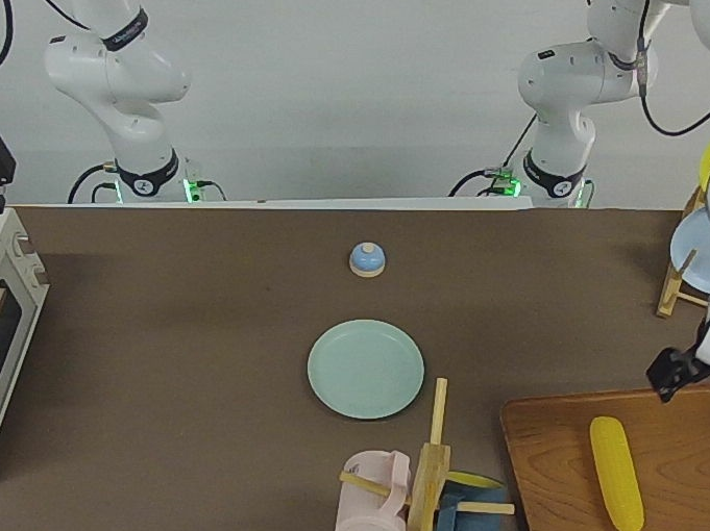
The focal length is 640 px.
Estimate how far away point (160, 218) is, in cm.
122.4
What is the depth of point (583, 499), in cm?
90.5
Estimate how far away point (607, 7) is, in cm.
99.9
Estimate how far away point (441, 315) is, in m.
1.100
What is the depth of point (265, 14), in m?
1.555
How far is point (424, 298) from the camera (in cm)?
111.8
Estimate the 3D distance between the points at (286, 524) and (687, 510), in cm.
56.2
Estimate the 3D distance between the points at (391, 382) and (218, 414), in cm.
27.4
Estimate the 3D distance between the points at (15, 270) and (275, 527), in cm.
54.5
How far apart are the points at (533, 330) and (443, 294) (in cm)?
16.5
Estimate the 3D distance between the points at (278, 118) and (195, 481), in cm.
119.2
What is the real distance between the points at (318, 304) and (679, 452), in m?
0.608
